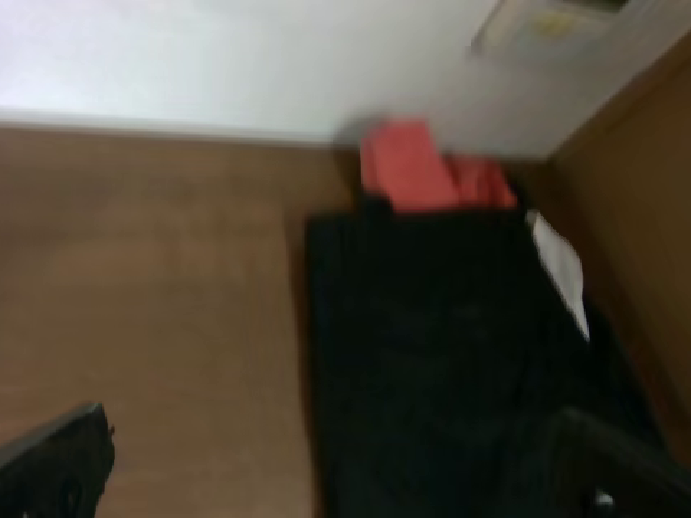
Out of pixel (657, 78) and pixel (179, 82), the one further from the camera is pixel (657, 78).
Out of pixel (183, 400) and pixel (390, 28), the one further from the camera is pixel (390, 28).
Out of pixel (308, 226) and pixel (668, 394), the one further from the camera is pixel (668, 394).
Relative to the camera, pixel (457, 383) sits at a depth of 14.8 inches.
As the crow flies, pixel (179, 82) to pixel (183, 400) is 10.1 inches.
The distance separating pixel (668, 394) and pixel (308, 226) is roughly 16.1 inches.
